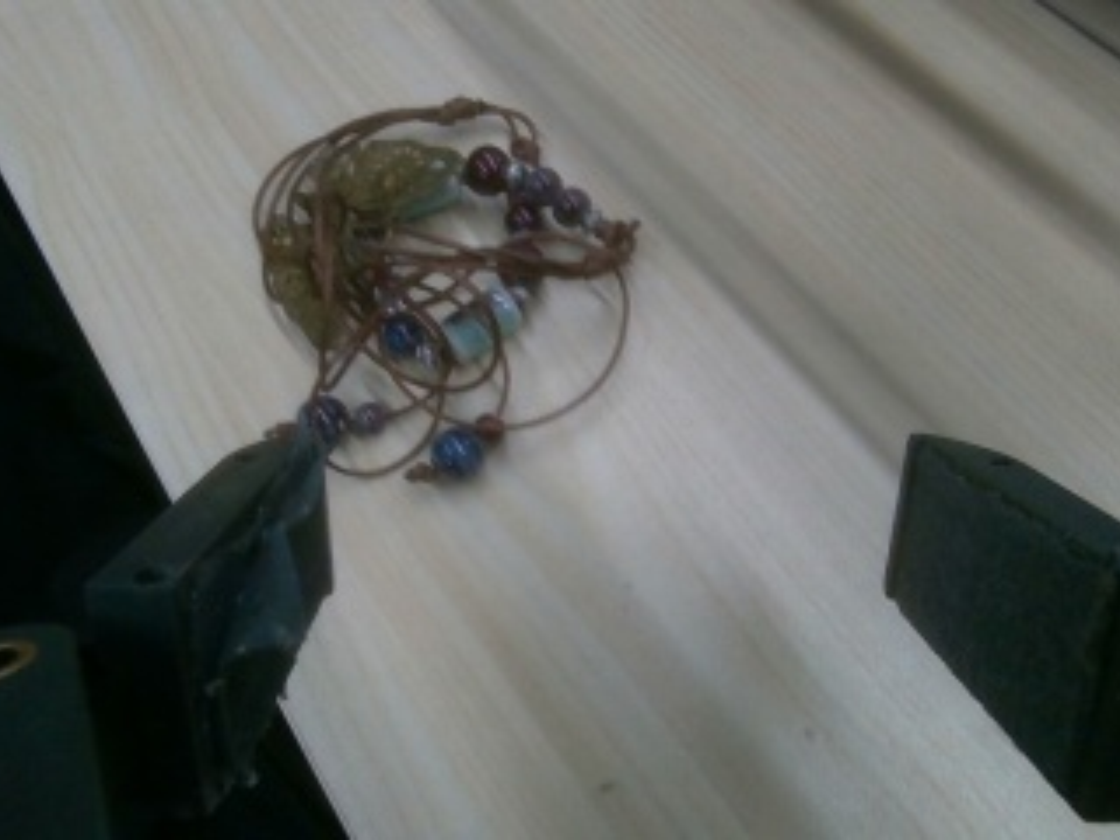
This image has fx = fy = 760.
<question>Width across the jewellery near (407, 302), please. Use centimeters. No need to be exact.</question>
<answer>7 centimeters</answer>
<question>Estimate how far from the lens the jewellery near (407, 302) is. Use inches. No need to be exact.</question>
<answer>6 inches</answer>
